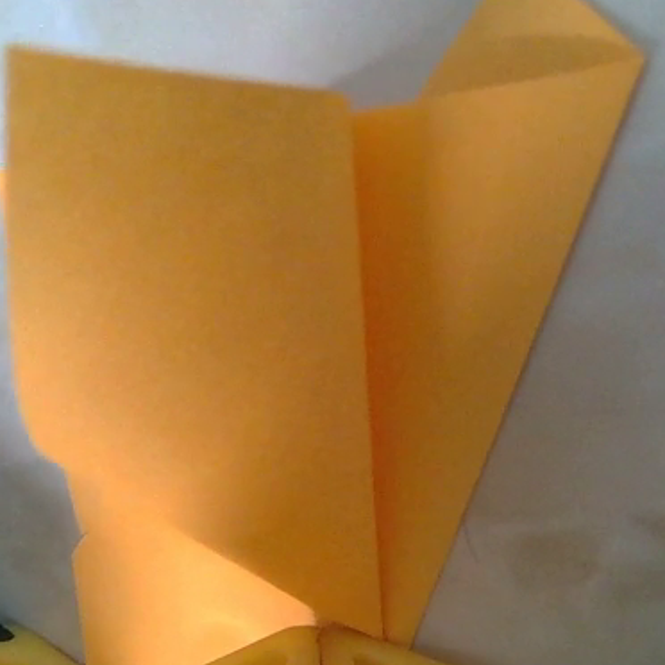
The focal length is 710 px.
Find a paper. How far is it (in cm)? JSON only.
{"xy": [281, 294], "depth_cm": 7.4}
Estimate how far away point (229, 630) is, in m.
0.10
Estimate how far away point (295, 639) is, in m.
0.09
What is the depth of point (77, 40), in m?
0.09
